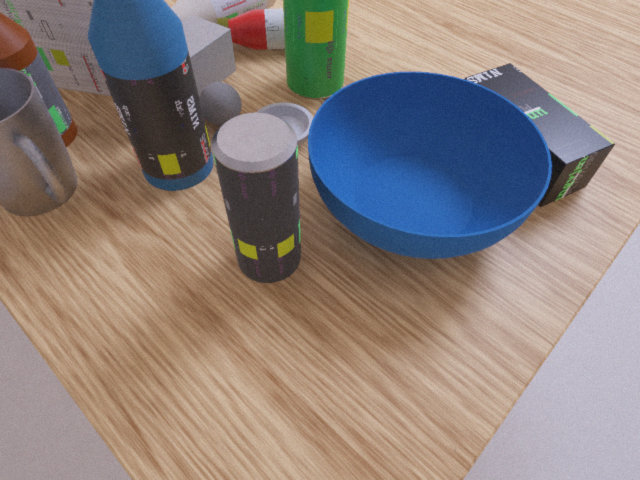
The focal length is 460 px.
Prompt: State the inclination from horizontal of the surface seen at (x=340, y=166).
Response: Approx. 41 deg.

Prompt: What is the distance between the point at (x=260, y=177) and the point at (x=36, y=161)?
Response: Approx. 7.6 inches.

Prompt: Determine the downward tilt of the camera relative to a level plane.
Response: Approx. 53 deg.

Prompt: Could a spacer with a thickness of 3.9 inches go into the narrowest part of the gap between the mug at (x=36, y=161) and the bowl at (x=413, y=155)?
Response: Yep.

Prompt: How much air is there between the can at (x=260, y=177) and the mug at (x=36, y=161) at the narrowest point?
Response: Approx. 5.6 inches.

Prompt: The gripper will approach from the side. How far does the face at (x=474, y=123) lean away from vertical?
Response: Approx. 26 deg.

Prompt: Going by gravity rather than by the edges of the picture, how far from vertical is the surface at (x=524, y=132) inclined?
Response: Approx. 5 deg.

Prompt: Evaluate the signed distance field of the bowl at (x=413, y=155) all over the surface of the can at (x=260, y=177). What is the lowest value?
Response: Approx. 0.8 inches.

